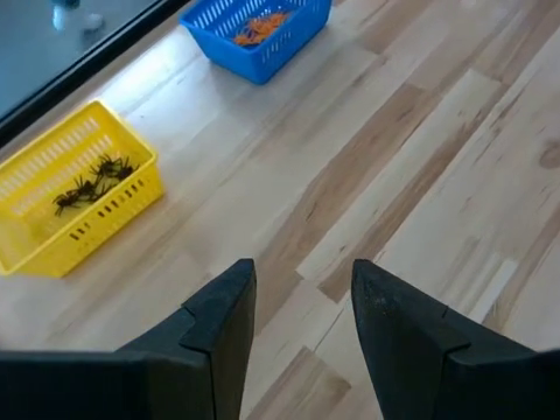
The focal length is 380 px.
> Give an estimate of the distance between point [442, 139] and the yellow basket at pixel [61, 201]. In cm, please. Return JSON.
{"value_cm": 37.8}
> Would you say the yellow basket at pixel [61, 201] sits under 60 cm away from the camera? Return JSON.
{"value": true}
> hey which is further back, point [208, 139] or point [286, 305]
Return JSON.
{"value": "point [208, 139]"}
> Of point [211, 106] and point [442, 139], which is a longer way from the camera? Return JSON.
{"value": "point [211, 106]"}
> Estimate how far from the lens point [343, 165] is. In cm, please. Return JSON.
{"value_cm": 35.7}
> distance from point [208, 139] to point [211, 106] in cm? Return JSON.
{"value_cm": 4.6}
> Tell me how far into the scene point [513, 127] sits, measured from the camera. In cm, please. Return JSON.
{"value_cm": 35.1}
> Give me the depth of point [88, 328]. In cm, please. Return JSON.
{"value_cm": 31.4}
